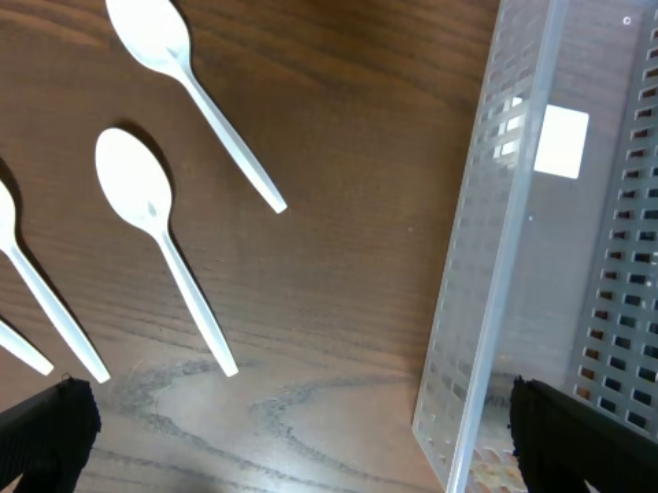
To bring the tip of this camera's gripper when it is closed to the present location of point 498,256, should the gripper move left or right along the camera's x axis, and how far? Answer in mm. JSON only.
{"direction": "right", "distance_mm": 88}

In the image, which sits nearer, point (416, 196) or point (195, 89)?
point (195, 89)

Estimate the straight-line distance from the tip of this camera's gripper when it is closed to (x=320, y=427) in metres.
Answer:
0.219

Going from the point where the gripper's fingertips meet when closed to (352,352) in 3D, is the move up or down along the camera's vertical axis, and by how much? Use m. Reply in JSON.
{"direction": "down", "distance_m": 0.037}

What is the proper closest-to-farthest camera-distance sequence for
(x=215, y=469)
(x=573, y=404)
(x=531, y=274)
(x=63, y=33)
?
(x=573, y=404) < (x=63, y=33) < (x=215, y=469) < (x=531, y=274)

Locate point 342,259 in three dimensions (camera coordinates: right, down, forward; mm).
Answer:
(8, 9, 292)

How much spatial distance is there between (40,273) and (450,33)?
302 mm

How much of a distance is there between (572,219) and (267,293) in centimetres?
21.3

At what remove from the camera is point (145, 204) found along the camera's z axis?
10.42 inches

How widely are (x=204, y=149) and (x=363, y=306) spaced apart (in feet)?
0.469

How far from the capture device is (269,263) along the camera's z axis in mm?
284

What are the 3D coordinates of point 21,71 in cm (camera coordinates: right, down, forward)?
(-18.5, -10.5, 25.3)

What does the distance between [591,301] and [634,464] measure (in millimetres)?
284

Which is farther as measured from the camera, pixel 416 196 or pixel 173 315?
pixel 416 196

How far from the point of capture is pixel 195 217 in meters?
0.275

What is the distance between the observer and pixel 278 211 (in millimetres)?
282

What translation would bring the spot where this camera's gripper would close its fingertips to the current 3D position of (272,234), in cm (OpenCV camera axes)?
(-2.9, -4.1, 18.8)

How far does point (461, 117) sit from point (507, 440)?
224mm

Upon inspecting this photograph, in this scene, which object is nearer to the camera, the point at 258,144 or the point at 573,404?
the point at 573,404

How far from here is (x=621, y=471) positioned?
0.215ft

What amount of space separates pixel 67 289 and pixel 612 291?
0.347 metres

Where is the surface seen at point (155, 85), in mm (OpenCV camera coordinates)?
(-107, -99, 266)

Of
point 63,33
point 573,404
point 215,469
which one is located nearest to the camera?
point 573,404

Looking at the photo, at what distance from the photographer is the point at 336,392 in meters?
0.296

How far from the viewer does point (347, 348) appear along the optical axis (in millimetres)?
296

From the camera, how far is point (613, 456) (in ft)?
0.221

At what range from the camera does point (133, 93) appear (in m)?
0.264
